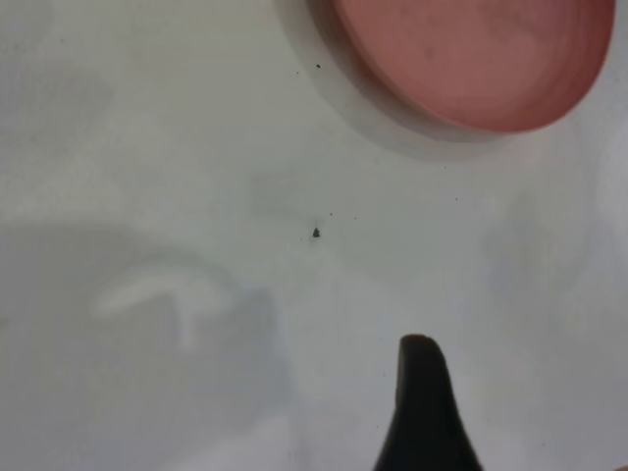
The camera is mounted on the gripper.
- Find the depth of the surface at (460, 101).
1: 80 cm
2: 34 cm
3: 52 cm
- 2
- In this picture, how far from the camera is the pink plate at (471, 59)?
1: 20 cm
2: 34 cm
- 2
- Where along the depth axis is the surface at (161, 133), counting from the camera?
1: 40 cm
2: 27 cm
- 2
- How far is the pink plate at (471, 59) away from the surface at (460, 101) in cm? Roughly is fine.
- 3 cm
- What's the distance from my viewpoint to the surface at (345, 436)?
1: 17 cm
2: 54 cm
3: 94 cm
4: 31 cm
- 4
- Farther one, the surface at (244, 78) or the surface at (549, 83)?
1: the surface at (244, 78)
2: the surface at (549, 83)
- 2
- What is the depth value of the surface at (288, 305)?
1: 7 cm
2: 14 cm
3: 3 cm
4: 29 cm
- 4
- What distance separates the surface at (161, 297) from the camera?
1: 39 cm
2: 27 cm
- 2
